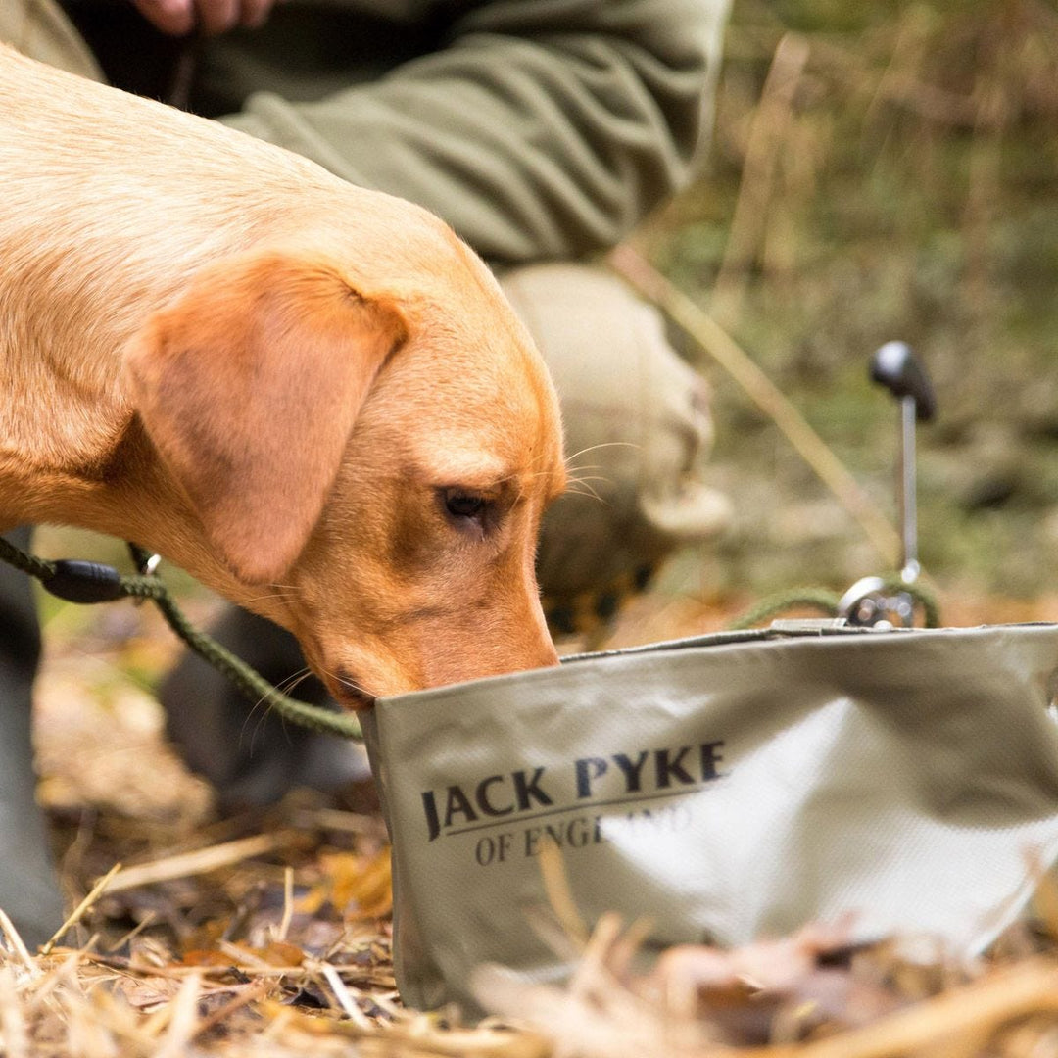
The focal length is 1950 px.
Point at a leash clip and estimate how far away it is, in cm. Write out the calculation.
Location: (83, 582)
Opposite edges: (42, 578), (121, 586)
Span in pixels = √((121 − 42)² + (586 − 578)²) = 79 px
Real span ≈ 3.2 cm
Depth = focal length × real span / span in pixels = 1950 × 3.2 / 79 = 79.0 cm
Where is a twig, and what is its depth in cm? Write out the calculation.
Location: (759, 396)
Opposite edges: (623, 243), (899, 552)
Span in pixels = √((899 − 623)² + (552 − 243)²) = 414 px
Real span ≈ 30.6 cm
Depth = focal length × real span / span in pixels = 1950 × 30.6 / 414 = 144.1 cm
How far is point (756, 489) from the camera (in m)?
1.562
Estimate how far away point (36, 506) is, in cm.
77.2
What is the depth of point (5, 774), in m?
0.795
